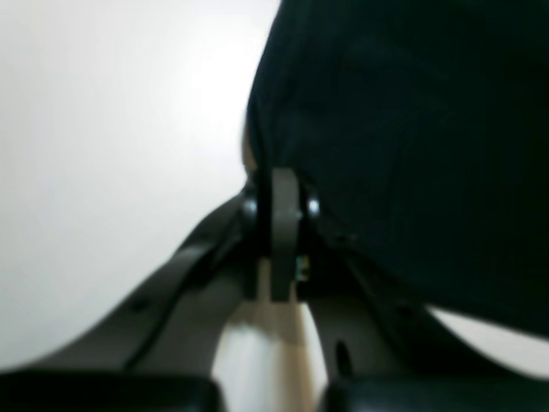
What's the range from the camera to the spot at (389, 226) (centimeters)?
16.7 cm.
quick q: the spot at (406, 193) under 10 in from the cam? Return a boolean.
True
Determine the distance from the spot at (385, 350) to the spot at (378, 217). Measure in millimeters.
Best guess: 116 mm.
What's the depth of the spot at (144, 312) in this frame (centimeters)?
About 5.9 cm from the camera.
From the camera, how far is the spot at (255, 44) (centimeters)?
Roughly 18.2 cm from the viewpoint.
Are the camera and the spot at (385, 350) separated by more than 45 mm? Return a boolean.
True
